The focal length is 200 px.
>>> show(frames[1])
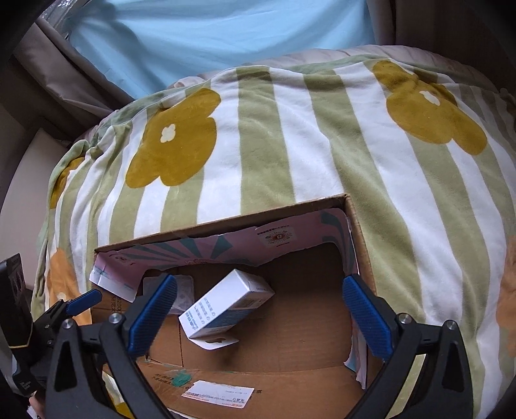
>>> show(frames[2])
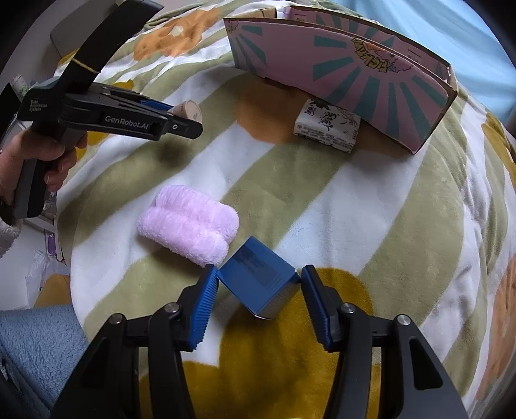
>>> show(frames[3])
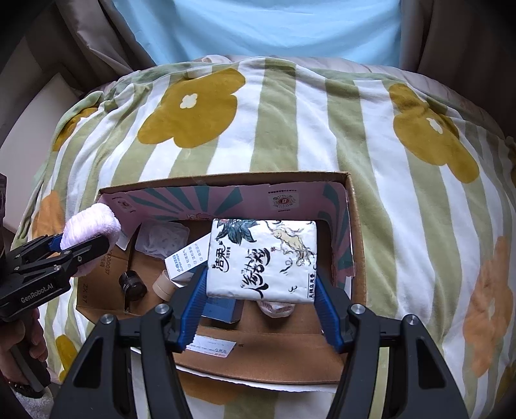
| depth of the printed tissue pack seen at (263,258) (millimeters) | 105 |
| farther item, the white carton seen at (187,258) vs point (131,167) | point (131,167) |
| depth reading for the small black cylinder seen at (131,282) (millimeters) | 227 |
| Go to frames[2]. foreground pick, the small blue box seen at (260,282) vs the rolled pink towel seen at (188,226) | small blue box |
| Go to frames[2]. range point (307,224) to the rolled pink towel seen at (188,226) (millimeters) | 94 |
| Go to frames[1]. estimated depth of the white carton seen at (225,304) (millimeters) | 161 |
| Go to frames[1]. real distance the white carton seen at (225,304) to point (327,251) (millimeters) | 119 |
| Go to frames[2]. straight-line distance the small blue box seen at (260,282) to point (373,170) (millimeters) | 147 |
